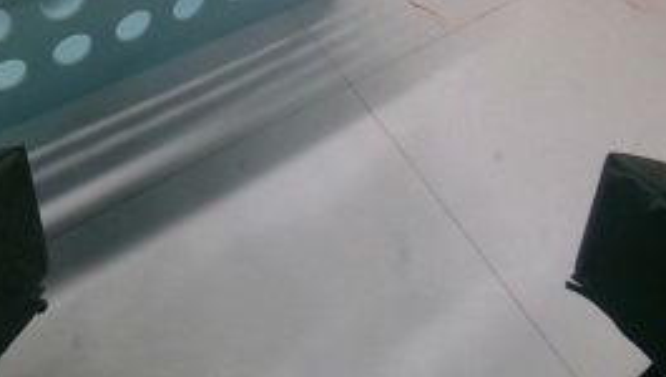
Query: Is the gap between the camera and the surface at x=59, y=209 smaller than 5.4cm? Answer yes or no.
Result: No.
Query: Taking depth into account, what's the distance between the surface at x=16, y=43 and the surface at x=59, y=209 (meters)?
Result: Roughly 0.039m.
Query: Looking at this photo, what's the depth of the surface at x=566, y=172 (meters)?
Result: Roughly 0.171m.
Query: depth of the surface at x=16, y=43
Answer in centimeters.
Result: Roughly 10.4cm.
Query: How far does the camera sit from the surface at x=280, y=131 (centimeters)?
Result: Roughly 15.0cm.
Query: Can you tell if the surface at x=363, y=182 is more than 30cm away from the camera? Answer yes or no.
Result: No.
